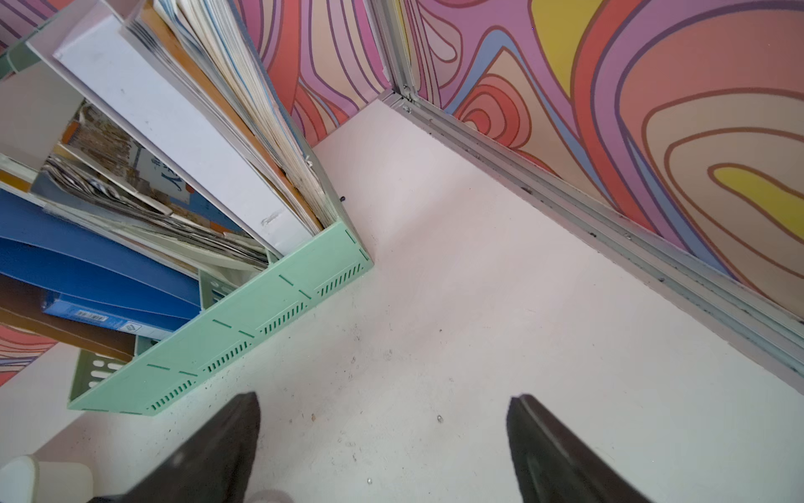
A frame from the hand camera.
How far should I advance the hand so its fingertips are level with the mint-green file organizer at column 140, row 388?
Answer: ~14.7 cm
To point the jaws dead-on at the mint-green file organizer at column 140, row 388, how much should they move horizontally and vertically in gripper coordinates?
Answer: 27.3 cm to the left; 17.5 cm down
